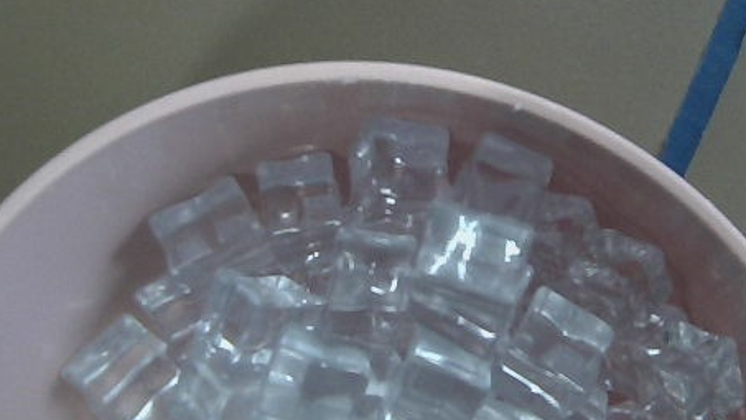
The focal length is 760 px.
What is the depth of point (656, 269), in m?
0.190
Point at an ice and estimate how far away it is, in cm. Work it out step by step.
Pixel: (503, 180)
Endpoints: (466, 162), (540, 198)
Apparent size = √((540 − 466)² + (198 − 162)²) = 82 px
Real size ≈ 2.0 cm
Distance from the camera = focal length × real size / apparent size = 760 × 2.0 / 82 = 18.5 cm
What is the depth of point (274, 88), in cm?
14.6
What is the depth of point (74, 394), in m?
0.204
